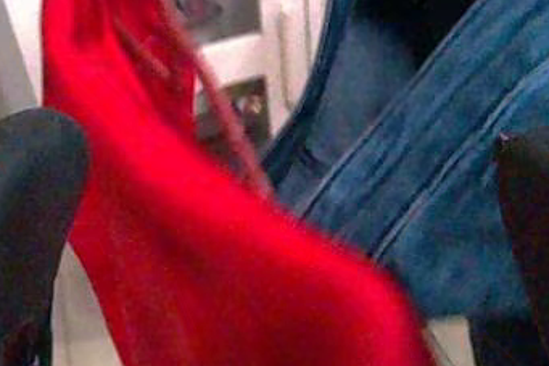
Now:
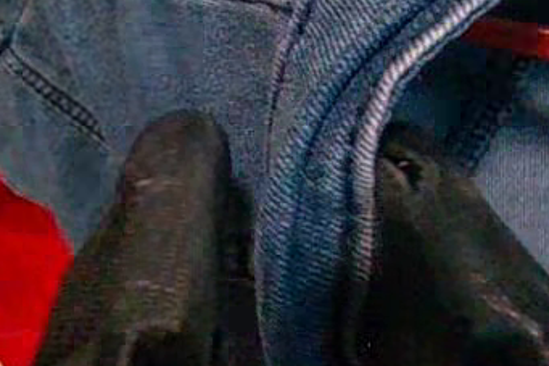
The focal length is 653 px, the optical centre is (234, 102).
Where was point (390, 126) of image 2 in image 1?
on the gripper
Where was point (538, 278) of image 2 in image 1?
on the gripper
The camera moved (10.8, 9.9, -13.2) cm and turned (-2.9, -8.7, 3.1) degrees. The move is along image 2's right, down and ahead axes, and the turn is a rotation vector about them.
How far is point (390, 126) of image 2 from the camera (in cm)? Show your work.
In image 1: it moves with the camera, so can't triangulate
Depth ≈ 7.9 cm
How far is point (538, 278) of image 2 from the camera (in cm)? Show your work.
In image 1: it moves with the camera, so can't triangulate
Depth ≈ 6.3 cm
